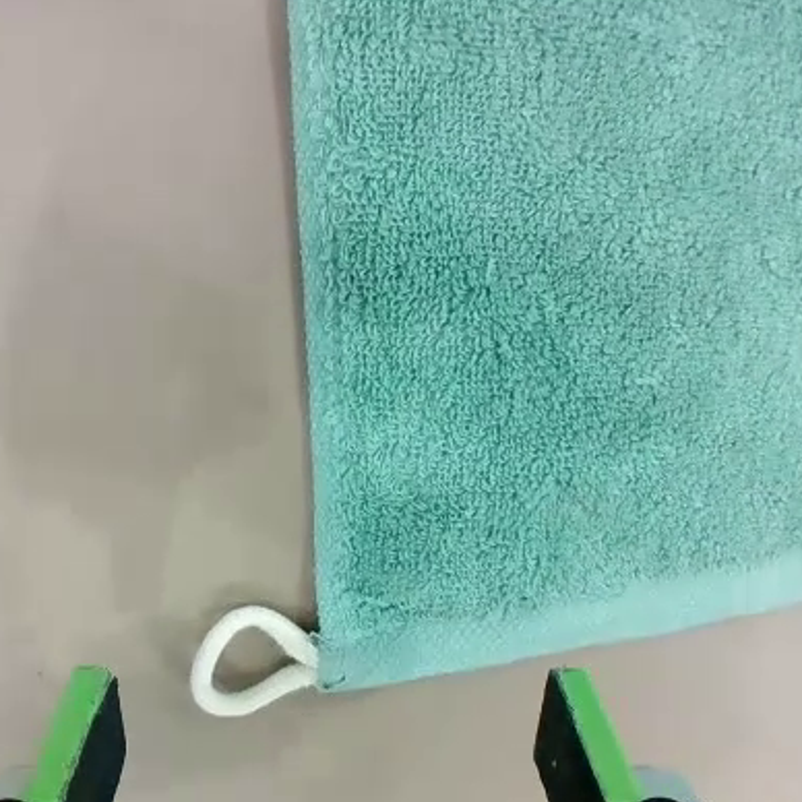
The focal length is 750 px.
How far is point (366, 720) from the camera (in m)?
0.185
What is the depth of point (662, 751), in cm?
20.9
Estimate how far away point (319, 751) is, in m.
0.187
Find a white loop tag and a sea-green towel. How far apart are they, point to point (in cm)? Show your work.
White loop tag: pixel (298, 676), depth: about 17.5 cm
Sea-green towel: pixel (635, 234), depth: about 14.4 cm
Difference across the image: about 12.3 cm
Depth difference = 17.5 - 14.4 = 3.1 cm
Straight-line distance = sqrt(difference across the image^2 + depth difference^2) = sqrt(12.3^2 + 3.1^2) = 12.7 cm
